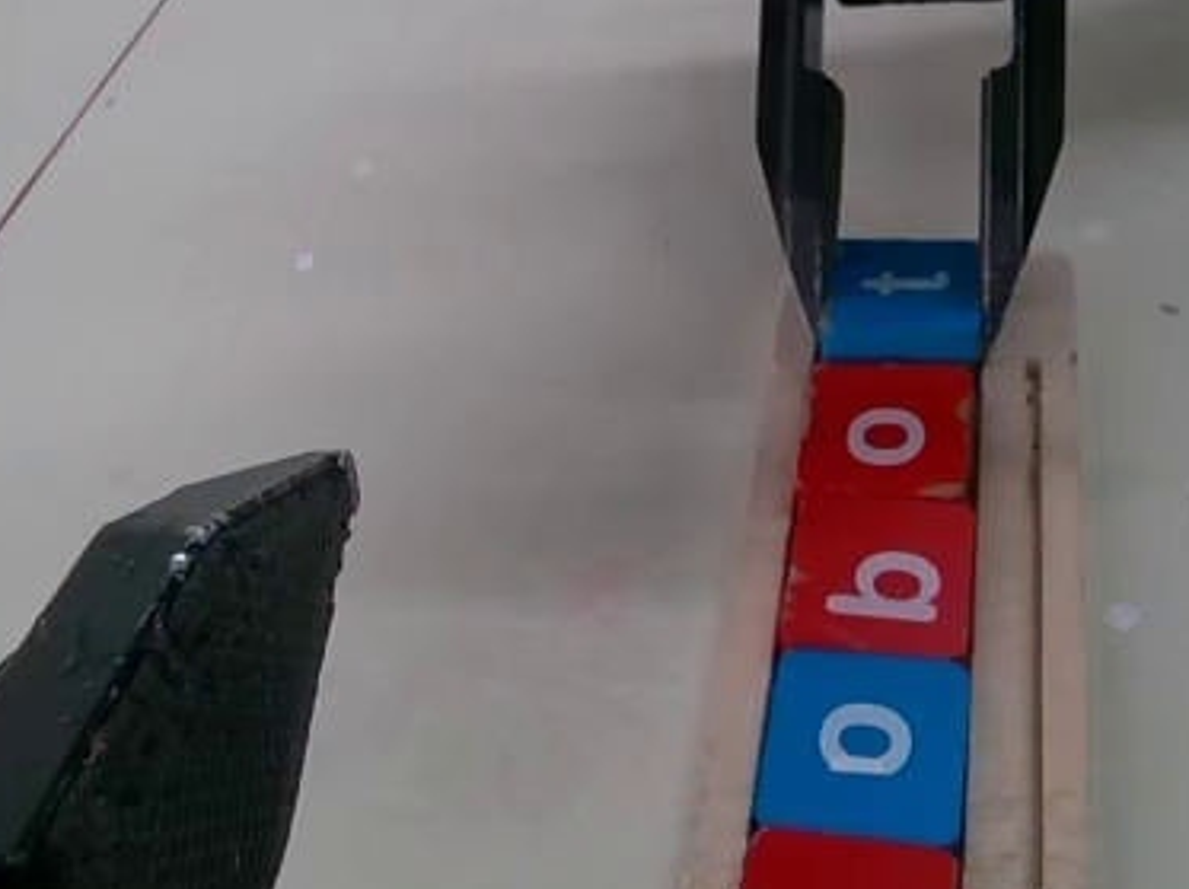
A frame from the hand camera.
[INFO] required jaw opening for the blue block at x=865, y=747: 3.0 cm.
